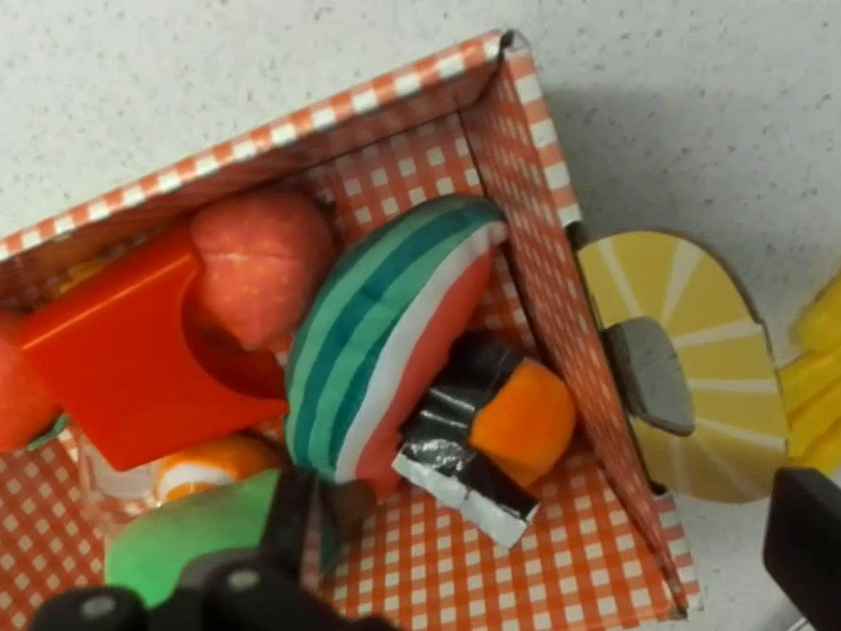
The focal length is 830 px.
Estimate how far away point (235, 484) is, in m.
0.297
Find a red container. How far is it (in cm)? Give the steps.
Location: (134, 358)
Endpoints: (96, 275), (202, 443)
Apparent span = sqrt((202 - 96)^2 + (443 - 275)^2) = 199 px
Real span ≈ 6.8 cm
Depth = focal length * real span / apparent span = 830 * 6.8 / 199 = 28.4 cm
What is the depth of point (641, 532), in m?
0.273
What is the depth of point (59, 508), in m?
0.357
